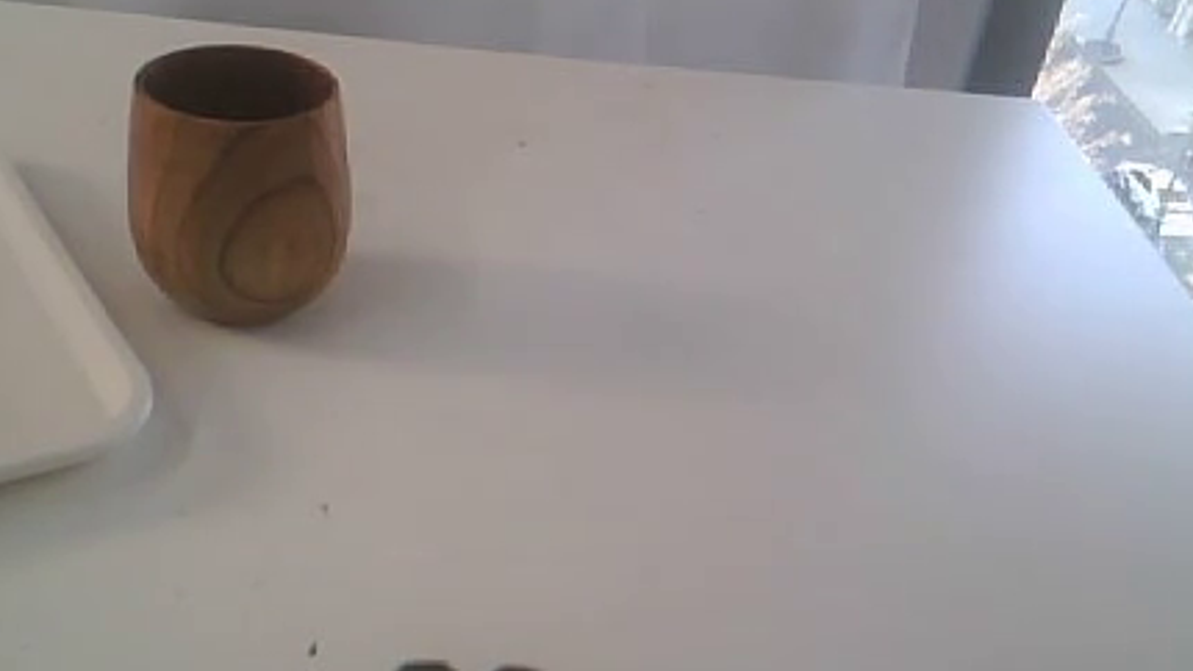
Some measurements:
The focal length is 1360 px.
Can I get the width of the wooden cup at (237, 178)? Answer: 7.8 centimetres
